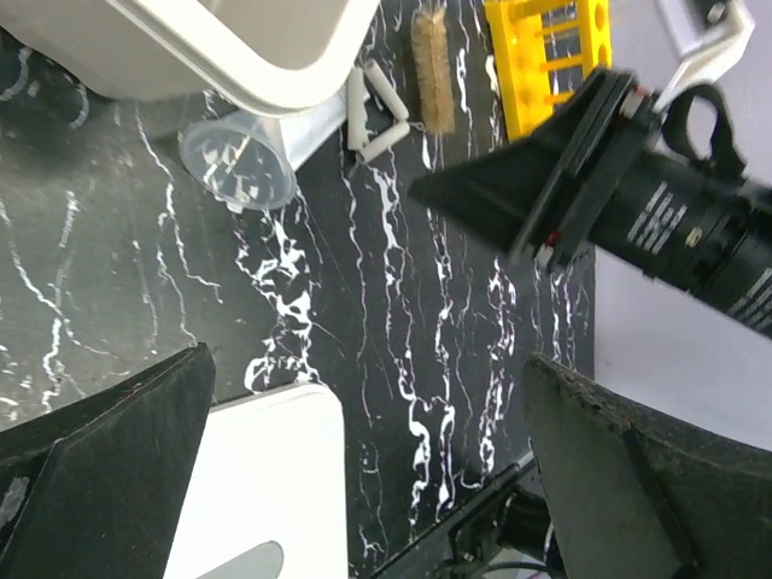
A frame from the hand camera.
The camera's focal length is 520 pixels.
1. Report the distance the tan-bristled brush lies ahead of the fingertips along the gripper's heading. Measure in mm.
The tan-bristled brush is 320 mm ahead.
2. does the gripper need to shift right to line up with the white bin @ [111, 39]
no
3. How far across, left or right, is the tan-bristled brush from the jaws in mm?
45 mm to the right or so.
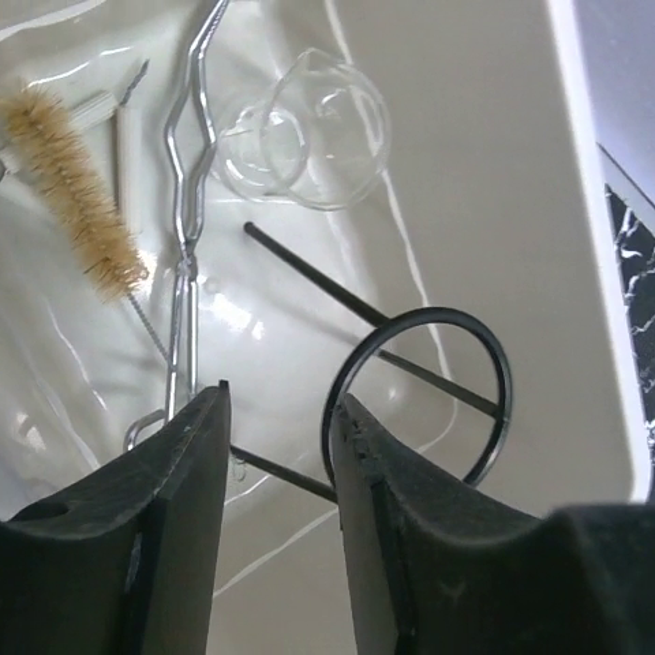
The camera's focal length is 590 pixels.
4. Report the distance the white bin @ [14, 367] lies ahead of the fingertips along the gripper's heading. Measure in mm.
The white bin is 77 mm ahead.
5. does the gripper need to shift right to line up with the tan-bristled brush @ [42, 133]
no
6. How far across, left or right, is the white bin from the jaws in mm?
122 mm to the left or so.
